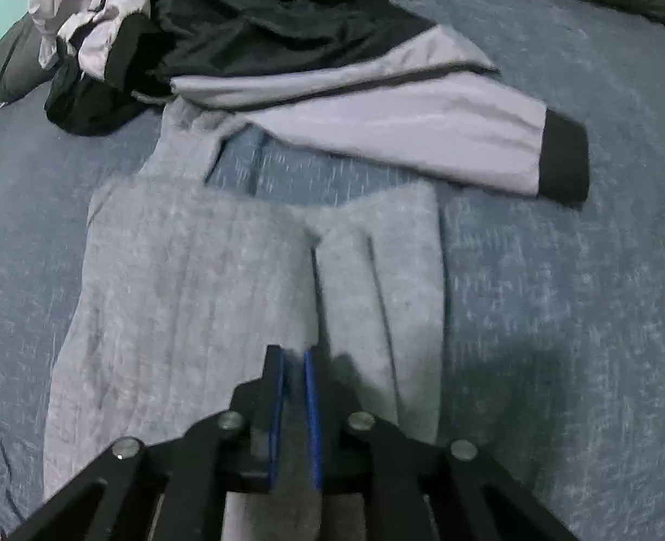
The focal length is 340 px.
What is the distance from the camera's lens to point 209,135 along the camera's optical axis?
0.26 m

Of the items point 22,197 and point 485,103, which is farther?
point 22,197

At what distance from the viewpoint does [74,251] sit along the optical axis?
0.787 feet

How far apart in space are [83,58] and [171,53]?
145mm

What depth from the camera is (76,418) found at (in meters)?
0.11

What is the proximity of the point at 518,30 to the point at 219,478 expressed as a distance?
47.6 centimetres

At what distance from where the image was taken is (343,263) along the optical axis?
0.506ft

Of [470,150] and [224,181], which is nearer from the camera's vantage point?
[470,150]

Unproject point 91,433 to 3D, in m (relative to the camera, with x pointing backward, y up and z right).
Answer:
(-0.105, -0.072, -0.103)

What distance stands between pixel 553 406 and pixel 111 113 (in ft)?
1.58

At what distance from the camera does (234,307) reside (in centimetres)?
12.7

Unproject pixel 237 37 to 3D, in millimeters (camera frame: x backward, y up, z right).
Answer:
(-246, 217, -81)

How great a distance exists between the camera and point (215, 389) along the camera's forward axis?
113 mm

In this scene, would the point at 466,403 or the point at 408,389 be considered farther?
the point at 466,403

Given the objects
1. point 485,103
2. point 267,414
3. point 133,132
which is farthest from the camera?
point 133,132

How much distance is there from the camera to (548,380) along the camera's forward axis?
146 mm

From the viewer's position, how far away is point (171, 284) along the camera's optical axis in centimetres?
13.0

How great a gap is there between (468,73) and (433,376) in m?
0.25

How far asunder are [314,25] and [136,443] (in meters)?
0.34

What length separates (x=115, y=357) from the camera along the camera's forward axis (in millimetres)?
118

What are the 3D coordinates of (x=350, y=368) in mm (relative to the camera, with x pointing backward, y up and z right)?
(-131, -39, 8)

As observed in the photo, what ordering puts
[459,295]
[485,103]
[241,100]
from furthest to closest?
1. [241,100]
2. [485,103]
3. [459,295]

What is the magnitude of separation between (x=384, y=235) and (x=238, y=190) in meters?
0.12
